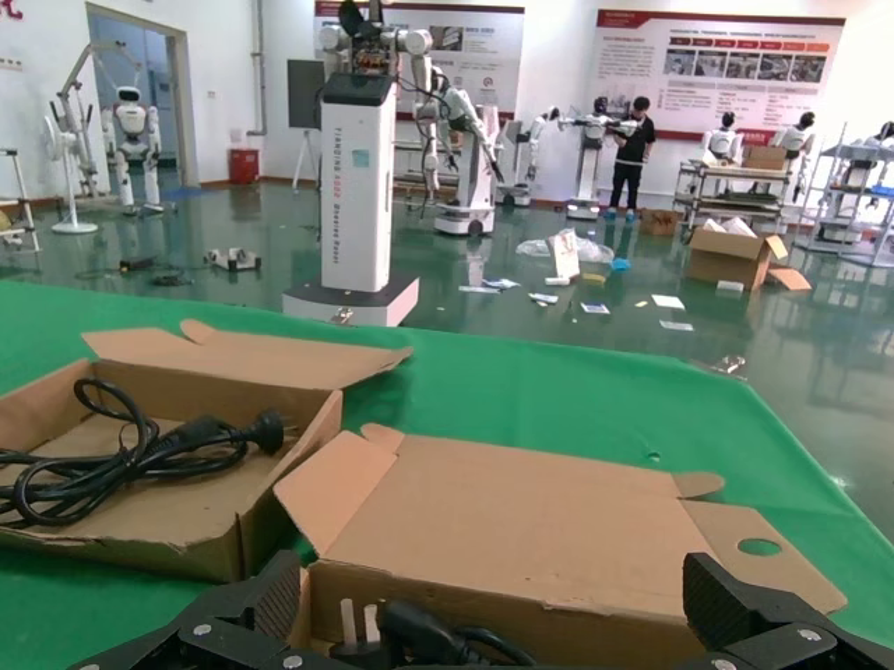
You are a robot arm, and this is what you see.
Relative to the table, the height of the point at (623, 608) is 0.05 m.
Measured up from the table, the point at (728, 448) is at 0.00 m.
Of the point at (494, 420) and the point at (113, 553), the point at (113, 553) is higher.
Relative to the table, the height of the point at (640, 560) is 0.03 m.
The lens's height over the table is 0.26 m.
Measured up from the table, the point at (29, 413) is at 0.03 m.
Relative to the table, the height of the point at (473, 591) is 0.05 m.
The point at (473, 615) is 0.04 m above the table.
